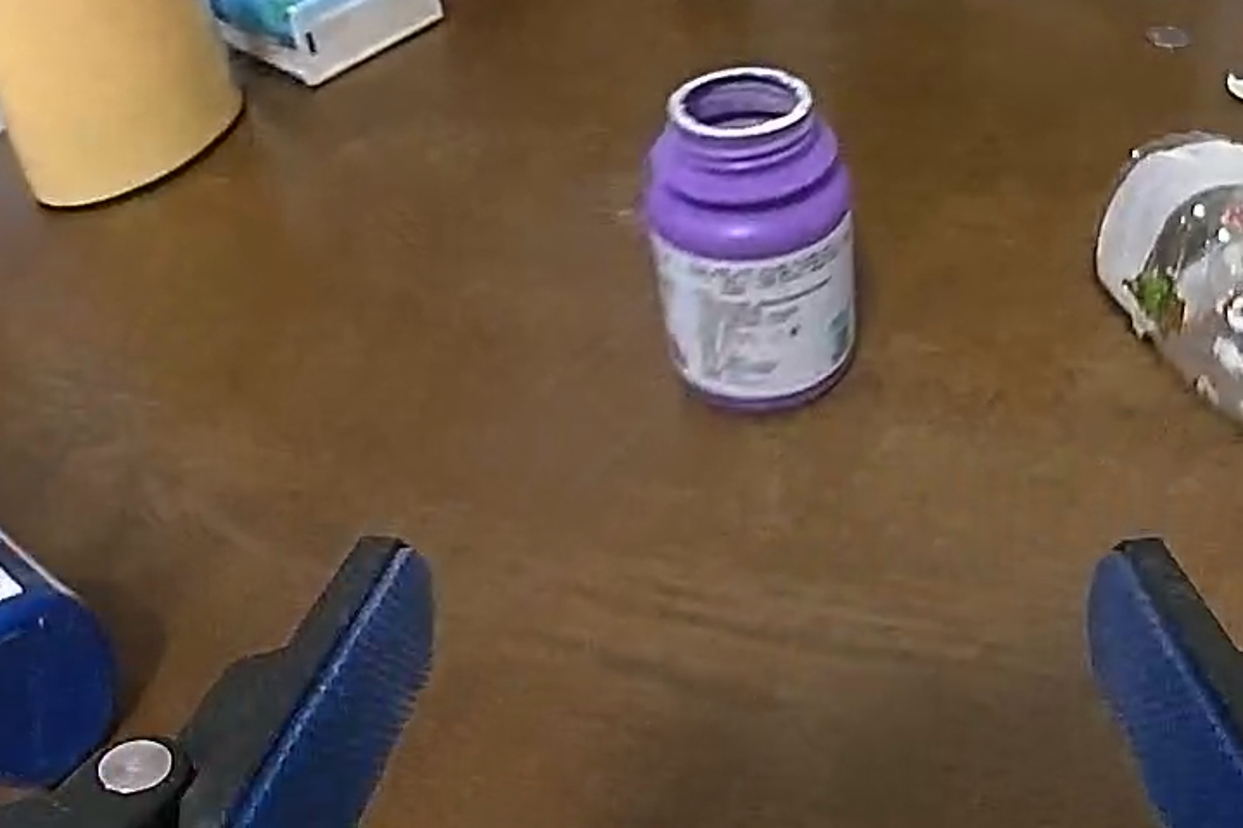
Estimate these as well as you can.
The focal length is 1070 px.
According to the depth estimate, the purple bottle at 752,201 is 0.304 m from the camera.
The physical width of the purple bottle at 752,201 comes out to 0.061 m.
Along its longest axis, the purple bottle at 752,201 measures 0.110 m.
